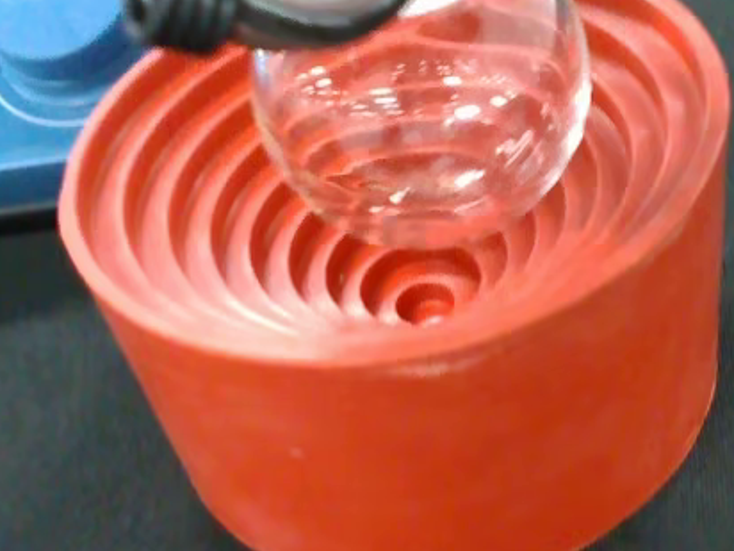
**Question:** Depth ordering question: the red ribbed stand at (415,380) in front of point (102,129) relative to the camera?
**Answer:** Yes

